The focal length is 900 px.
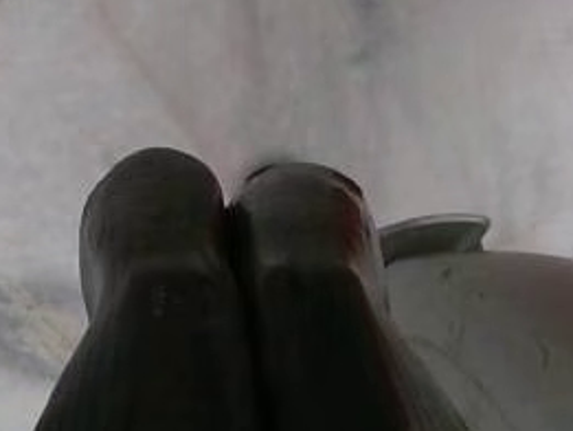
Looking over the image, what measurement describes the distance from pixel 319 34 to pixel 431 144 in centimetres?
11.2

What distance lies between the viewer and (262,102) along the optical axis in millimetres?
640

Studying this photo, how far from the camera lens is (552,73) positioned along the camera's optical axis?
66.8 centimetres

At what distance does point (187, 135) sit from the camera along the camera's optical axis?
636 millimetres

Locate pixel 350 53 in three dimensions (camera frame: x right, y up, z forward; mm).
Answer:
(44, 115, 646)

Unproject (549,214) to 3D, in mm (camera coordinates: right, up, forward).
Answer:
(187, 1, 677)

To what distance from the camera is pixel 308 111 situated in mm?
645

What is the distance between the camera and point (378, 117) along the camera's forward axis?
0.653 metres

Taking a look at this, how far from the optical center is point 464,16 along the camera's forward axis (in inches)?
25.77

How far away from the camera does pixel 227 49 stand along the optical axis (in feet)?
2.079

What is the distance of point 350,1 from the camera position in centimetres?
64.2

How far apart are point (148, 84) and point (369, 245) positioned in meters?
0.560

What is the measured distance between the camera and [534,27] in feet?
2.175

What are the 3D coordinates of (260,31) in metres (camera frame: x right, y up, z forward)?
(-0.020, 0.130, 0.635)
